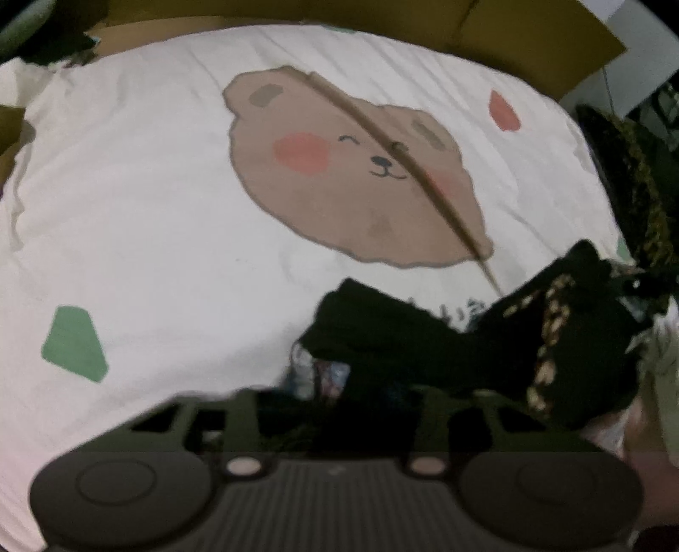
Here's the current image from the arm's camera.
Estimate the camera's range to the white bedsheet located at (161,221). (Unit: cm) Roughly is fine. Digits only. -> 16
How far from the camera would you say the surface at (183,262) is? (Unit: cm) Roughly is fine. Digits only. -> 16
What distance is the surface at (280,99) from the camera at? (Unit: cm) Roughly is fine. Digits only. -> 22
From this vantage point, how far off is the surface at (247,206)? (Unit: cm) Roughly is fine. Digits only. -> 18
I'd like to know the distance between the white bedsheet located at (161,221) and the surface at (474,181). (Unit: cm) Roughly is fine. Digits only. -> 25
